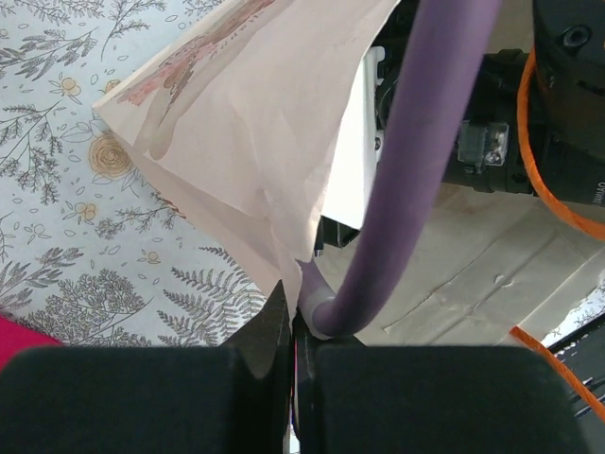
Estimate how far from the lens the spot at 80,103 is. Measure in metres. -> 0.347 m, roughly.
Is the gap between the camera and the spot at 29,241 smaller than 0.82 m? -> Yes
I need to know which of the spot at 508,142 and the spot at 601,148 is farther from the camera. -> It's the spot at 508,142.
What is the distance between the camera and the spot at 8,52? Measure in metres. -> Close to 0.342 m.
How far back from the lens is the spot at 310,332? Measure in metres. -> About 0.095 m.
